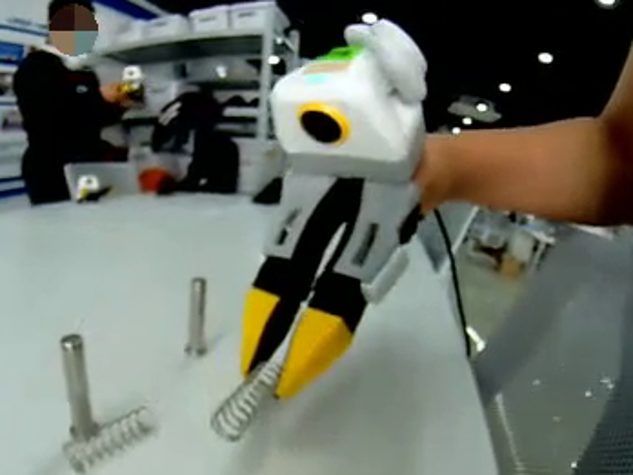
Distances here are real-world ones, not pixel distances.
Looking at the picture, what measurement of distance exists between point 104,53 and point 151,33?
0.391 metres

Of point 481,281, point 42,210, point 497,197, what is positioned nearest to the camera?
point 497,197

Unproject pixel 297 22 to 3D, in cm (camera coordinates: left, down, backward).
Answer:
(6.2, -241.8, -386.0)

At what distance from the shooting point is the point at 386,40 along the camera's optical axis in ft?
0.564

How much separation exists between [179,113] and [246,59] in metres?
0.901

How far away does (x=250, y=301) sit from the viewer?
20.1 centimetres

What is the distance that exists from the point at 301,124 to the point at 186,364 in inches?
7.07

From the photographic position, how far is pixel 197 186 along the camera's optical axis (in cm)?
231.1

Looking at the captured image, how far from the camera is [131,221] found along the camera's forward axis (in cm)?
81.5

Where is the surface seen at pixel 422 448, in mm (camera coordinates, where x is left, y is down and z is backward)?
(-71, 121, -203)

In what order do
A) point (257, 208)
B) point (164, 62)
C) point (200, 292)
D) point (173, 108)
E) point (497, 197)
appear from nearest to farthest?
point (200, 292), point (497, 197), point (257, 208), point (173, 108), point (164, 62)

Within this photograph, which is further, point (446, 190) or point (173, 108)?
point (173, 108)

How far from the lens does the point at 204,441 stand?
0.177 m

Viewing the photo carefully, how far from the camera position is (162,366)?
0.242 m

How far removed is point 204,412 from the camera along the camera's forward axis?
0.202 metres

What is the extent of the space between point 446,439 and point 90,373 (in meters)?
0.243

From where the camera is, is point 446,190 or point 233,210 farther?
point 233,210

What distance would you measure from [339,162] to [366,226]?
37 mm

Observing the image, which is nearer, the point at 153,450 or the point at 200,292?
the point at 153,450

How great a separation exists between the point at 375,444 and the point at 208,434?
0.098m

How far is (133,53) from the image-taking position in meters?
2.522

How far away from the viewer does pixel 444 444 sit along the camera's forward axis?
0.688 ft

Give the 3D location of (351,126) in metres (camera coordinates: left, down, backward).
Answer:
(-0.019, -0.054, -0.183)
